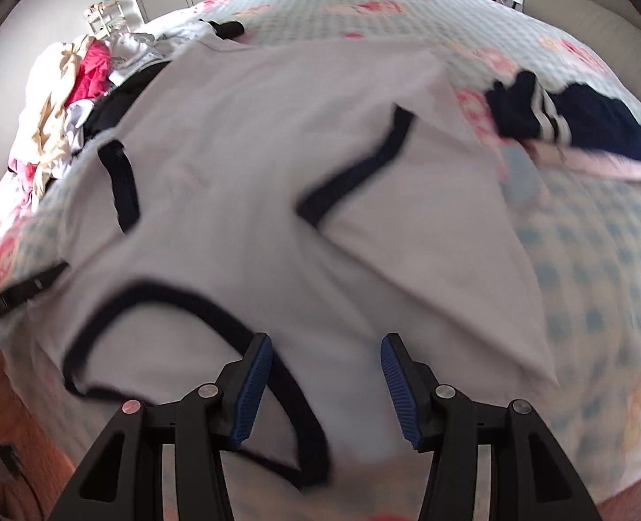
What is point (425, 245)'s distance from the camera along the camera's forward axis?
12.6 centimetres

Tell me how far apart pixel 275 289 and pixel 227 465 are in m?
0.095

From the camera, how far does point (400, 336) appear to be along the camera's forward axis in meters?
0.114

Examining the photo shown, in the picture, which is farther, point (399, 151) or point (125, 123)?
point (125, 123)

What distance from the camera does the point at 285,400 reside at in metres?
0.107

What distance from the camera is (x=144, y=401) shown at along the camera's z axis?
0.357 feet

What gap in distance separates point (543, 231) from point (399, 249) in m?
0.100

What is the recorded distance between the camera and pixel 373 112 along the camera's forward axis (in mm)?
182

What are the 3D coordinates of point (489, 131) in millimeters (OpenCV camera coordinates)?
(152, -119, 190)

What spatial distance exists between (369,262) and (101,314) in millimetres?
169

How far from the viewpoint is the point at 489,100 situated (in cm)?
21.1

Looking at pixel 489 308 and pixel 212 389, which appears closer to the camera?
pixel 212 389

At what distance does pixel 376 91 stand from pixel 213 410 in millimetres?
252

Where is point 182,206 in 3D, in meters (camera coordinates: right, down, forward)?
(-0.088, -0.035, 0.154)

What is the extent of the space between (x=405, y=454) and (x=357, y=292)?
7.9 centimetres

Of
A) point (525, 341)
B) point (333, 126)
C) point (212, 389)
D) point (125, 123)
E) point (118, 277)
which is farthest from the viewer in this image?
point (125, 123)

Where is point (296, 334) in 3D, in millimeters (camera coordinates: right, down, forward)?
(-11, 33, 119)

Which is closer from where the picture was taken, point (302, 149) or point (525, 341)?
point (525, 341)

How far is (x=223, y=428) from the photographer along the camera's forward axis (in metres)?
0.061

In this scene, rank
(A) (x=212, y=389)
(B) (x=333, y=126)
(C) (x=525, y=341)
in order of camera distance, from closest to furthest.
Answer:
(A) (x=212, y=389)
(C) (x=525, y=341)
(B) (x=333, y=126)

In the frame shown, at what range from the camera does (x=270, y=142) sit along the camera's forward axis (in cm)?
17.8

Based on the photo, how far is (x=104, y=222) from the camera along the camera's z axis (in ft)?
0.530

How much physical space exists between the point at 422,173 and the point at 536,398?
0.464ft
